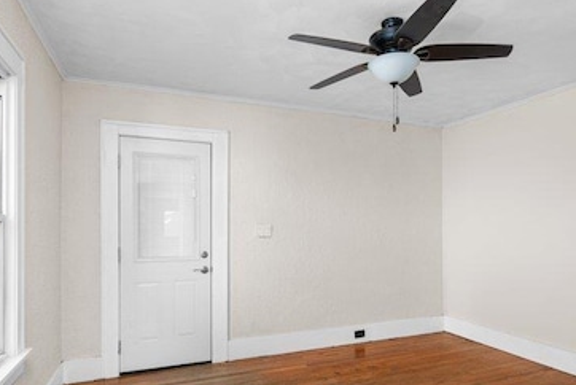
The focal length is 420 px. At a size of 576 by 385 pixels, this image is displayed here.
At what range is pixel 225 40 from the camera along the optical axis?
9.54ft

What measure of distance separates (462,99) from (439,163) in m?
1.17

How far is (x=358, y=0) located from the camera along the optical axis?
2.34 meters

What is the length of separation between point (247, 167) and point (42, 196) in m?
1.77

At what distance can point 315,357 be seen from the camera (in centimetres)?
398

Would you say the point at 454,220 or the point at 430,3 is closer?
the point at 430,3

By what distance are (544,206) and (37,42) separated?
4.24m

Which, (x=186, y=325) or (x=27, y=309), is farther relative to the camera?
(x=186, y=325)

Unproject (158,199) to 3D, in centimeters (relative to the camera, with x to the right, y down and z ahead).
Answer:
(-116, 8, 391)

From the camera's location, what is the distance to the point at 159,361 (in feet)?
12.4

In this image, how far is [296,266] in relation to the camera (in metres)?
4.26

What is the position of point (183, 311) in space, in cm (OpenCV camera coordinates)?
(-94, 111, 387)

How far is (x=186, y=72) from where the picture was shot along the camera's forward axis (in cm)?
351

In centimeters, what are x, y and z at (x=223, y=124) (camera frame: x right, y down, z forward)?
(-60, -63, 411)

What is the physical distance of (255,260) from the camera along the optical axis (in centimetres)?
412

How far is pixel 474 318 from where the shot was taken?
4407mm

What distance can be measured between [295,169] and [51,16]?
2368mm

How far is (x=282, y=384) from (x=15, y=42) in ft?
9.51

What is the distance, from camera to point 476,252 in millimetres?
4460

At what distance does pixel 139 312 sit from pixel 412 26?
319 centimetres

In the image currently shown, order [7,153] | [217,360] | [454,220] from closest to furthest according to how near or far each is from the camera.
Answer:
1. [7,153]
2. [217,360]
3. [454,220]

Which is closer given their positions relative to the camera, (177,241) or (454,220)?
(177,241)

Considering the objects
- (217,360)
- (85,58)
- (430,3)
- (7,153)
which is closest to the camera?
(430,3)
